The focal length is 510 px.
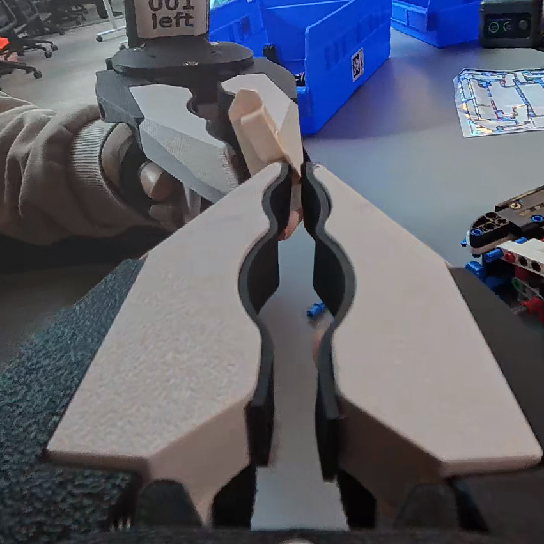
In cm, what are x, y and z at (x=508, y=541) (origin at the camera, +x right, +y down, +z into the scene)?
(2.6, 2.8, 5.8)

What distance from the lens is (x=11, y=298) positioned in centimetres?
36.9

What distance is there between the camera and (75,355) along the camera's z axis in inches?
3.18

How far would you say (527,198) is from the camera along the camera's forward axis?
272 millimetres

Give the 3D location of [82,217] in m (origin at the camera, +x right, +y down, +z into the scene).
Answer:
(-0.121, -0.040, 0.339)

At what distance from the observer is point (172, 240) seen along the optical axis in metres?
0.102

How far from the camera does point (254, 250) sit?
0.099 m

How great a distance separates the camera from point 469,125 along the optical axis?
444 millimetres

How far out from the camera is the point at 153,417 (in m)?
0.072

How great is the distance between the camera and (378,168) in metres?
0.413

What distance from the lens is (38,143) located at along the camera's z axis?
0.314m
